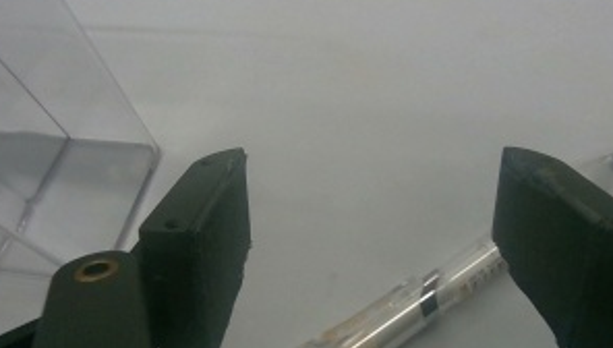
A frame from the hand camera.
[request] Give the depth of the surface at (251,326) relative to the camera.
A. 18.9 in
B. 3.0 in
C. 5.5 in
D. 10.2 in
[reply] C
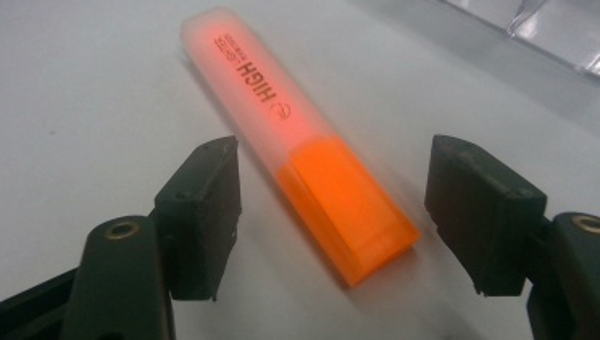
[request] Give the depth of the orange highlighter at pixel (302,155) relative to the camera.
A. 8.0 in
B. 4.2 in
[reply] B
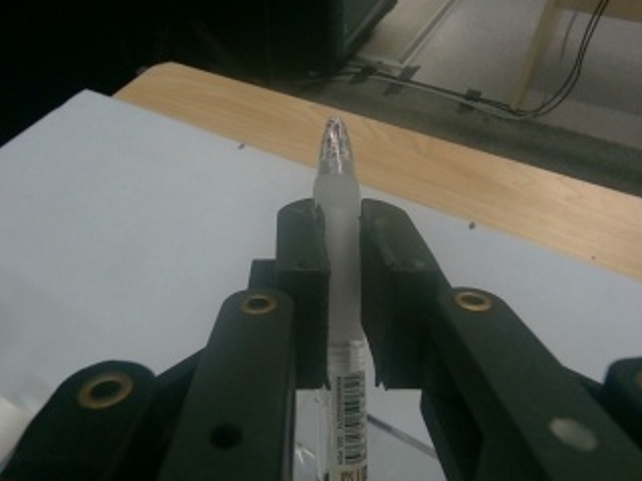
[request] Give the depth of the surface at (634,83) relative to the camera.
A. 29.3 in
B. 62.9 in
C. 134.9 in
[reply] B
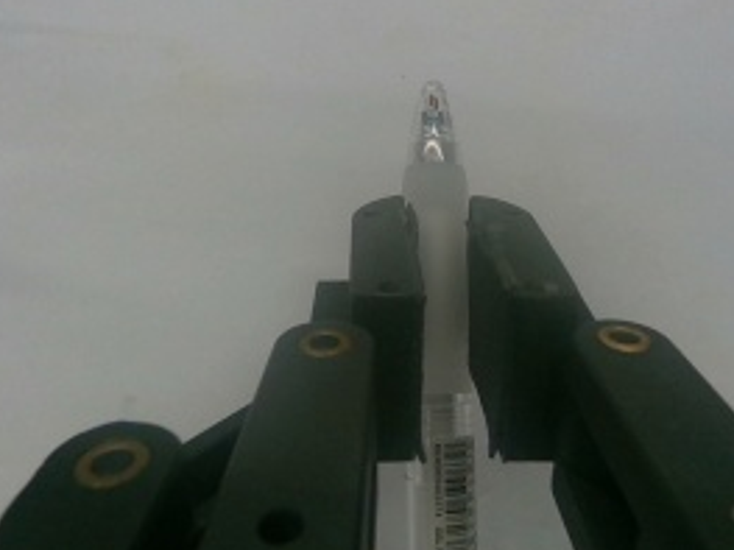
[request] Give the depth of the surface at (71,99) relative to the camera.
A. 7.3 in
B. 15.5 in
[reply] A
